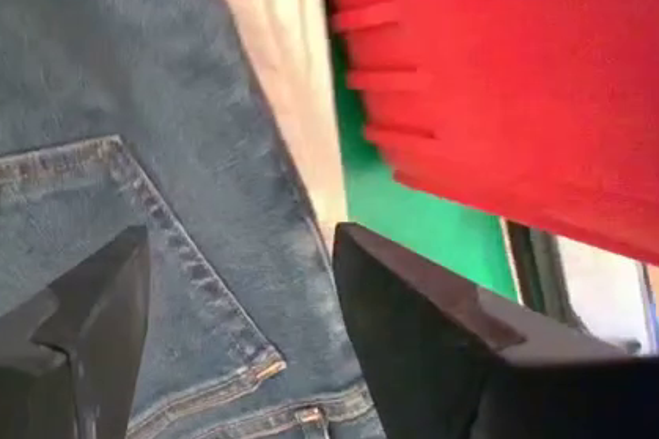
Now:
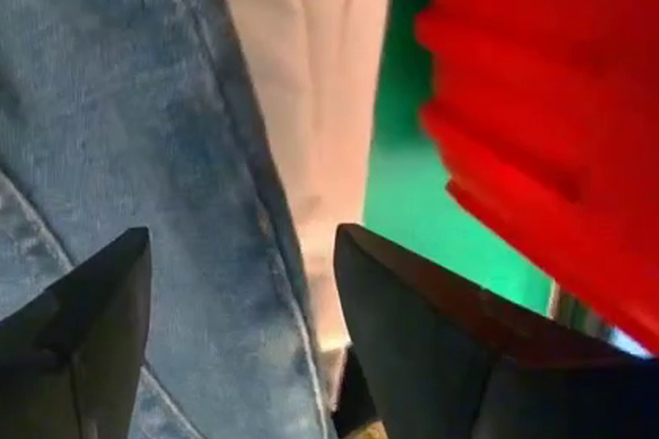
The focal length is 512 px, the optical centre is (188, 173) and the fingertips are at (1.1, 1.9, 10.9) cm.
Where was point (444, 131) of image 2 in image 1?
[385, 135]
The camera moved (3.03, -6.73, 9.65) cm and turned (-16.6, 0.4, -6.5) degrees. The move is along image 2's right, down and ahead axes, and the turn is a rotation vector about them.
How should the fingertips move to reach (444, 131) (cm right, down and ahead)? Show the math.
Same point in image 1: (385, 135)
Lens distortion: small
Corrected for the turn = (385, 135) rotated by (16.6, -0.4, 6.5) degrees = (405, 3)
Shift in y = 3 - 131 = -128 px
Pixels from centre = 3 - 173 = -170 px
Depth = (focal length * move down - pixels from centre * move ahead) / shift = (512 * (-6.73) - (-170) * 9.65) / (-128) = (-3445.76 - (-1640.5)) / (-128) = -1805.26 / (-128) = 14.1 cm
Right of the camera = (x - centre x) * depth / focal length = (444 - 188) * 14.1 / 512 = 7.0 cm
Down from the camera = (y - centre y) * depth / focal length = (131 - 173) * 14.1 / 512 = -1.2 cm
Offset = (right, down, depth) - fingertips = (7.0, -1.2, 14.1) - (1.1, 1.9, 10.9) = (5.9, -3.1, 3.2) cm
Would the fingertips close on that exact spot? no
